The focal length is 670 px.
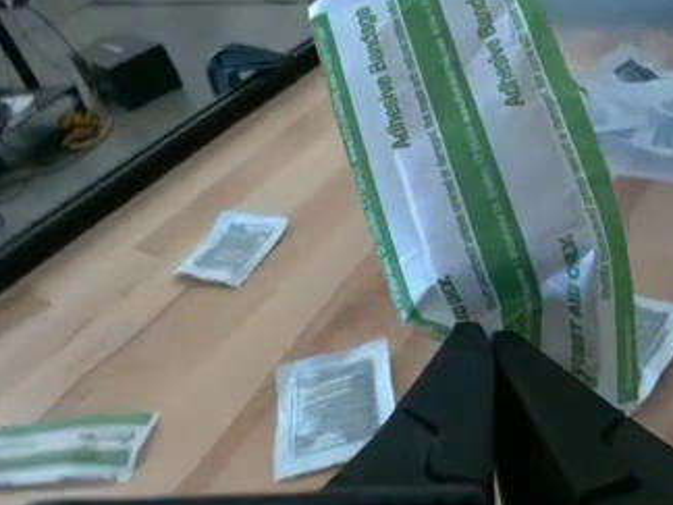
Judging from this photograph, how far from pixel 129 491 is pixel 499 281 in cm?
22.8

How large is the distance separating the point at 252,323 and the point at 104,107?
10.371ft

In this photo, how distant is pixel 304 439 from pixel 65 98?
323.1 cm

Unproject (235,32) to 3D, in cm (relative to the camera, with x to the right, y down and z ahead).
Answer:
(-50.7, -114.1, 356.9)

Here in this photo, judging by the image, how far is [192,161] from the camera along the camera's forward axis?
52.0 cm

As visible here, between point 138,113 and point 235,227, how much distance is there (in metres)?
2.888

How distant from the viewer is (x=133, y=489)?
287 mm

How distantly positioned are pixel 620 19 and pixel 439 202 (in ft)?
1.321

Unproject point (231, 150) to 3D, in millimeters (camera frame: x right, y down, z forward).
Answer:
(-76, -76, 516)

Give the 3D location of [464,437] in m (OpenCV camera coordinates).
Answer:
(0.013, 0.019, 0.069)

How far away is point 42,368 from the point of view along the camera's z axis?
37.3cm

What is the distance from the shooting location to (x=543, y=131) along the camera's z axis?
0.108 meters

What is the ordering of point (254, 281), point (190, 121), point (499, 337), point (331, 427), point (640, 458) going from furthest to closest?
point (190, 121) > point (254, 281) > point (331, 427) > point (499, 337) > point (640, 458)

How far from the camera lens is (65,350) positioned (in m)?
0.380

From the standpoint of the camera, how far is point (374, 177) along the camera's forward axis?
0.378ft

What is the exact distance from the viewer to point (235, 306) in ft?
1.187

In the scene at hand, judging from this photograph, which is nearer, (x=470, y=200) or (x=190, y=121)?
(x=470, y=200)

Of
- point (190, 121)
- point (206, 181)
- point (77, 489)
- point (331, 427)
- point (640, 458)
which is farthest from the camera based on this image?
point (190, 121)

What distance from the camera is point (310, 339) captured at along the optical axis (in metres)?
0.322

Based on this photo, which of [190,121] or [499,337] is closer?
[499,337]

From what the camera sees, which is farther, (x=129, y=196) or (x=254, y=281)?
(x=129, y=196)

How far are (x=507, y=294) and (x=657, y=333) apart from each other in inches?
7.05

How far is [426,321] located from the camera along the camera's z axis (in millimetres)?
111
